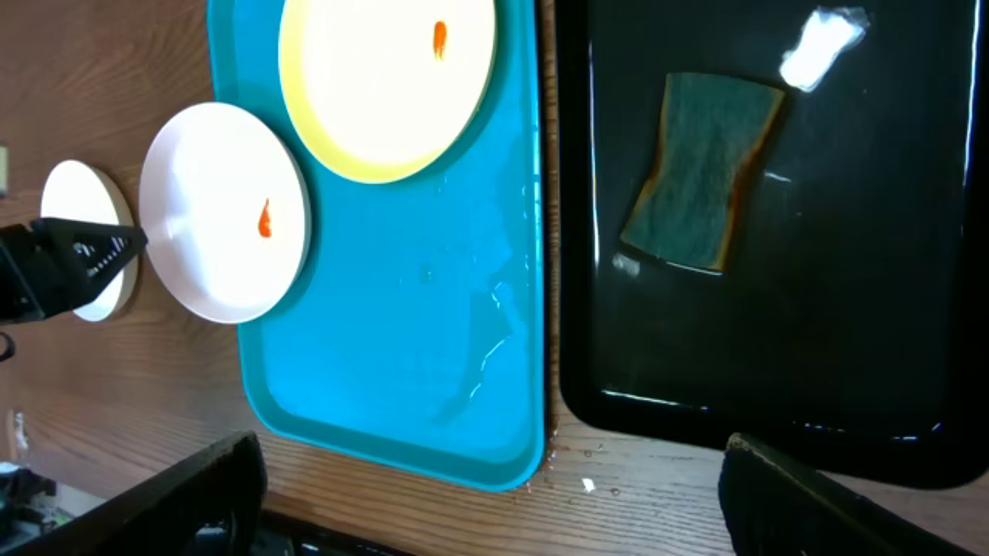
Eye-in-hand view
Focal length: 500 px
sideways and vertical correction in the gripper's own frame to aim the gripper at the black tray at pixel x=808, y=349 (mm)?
162mm to the right, then 68mm down
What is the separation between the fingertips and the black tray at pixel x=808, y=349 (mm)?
~227mm
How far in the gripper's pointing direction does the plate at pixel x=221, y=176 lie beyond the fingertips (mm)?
~368mm
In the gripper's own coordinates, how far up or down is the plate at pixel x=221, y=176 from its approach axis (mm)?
33mm down
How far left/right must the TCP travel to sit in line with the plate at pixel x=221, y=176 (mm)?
242mm to the left
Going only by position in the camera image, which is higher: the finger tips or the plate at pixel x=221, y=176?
the plate at pixel x=221, y=176
